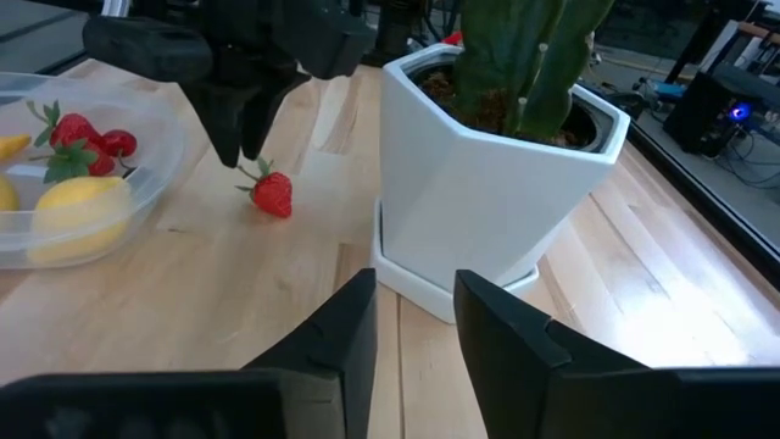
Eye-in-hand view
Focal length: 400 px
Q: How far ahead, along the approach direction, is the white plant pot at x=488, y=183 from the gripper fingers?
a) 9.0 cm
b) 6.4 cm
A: a)
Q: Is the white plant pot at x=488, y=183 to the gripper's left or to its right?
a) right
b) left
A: a)
